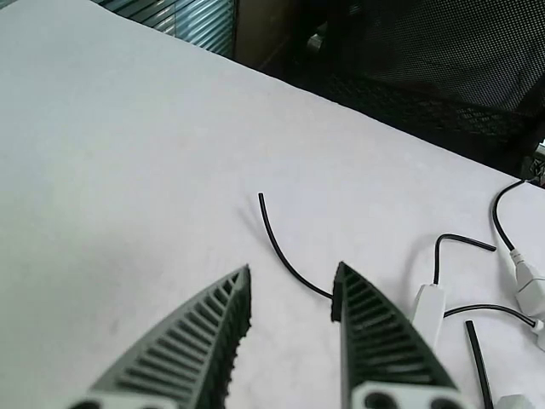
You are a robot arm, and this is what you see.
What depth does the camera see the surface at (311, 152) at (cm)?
About 40.9 centimetres
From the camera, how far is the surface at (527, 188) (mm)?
About 428 millimetres
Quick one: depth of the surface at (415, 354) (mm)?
About 89 millimetres
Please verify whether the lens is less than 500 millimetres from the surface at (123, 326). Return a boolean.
True
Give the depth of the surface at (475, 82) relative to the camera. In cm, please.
About 63.7 centimetres
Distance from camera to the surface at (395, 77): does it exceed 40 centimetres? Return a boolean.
True
